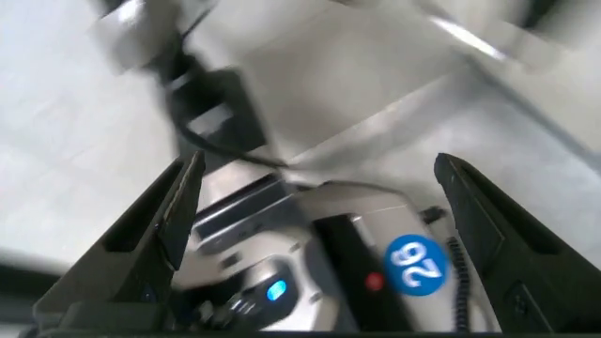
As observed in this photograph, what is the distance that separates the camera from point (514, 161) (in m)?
0.719

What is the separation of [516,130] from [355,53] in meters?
0.433

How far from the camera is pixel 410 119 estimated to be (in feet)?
2.862

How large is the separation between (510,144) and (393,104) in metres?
0.315

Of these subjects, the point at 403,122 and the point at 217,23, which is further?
the point at 403,122

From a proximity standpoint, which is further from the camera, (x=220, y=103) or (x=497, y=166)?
(x=497, y=166)

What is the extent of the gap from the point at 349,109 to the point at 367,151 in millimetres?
131

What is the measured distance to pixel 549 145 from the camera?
698 mm

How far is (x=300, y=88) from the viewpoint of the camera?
0.768m

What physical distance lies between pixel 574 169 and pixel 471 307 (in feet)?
1.424

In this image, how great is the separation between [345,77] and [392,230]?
418 millimetres

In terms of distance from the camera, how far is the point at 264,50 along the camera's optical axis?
661 mm

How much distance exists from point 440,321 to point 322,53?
1.899 ft

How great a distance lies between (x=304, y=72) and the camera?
73.5cm

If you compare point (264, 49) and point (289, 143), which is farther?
point (289, 143)

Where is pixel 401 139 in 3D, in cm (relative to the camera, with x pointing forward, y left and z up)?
(85.5, -28.2, 7.8)

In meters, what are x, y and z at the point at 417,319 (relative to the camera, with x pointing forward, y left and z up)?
(0.489, -0.187, -0.244)

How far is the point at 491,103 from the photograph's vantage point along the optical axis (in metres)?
0.795

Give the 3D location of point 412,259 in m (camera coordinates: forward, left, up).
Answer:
(0.518, -0.190, -0.155)

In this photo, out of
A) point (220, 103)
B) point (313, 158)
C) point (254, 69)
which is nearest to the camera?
point (220, 103)

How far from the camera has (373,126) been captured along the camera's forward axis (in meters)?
0.909

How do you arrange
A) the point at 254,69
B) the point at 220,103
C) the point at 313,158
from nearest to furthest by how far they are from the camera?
the point at 220,103
the point at 254,69
the point at 313,158

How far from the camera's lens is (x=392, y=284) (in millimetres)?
518
